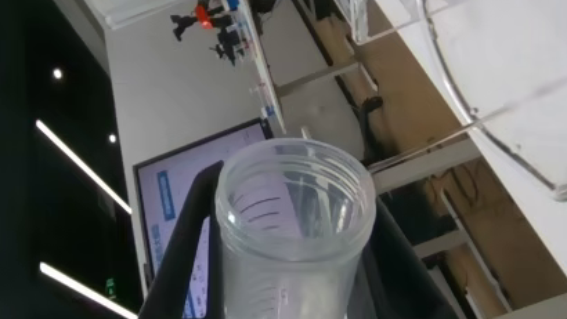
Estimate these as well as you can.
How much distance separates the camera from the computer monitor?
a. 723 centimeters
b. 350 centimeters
b.
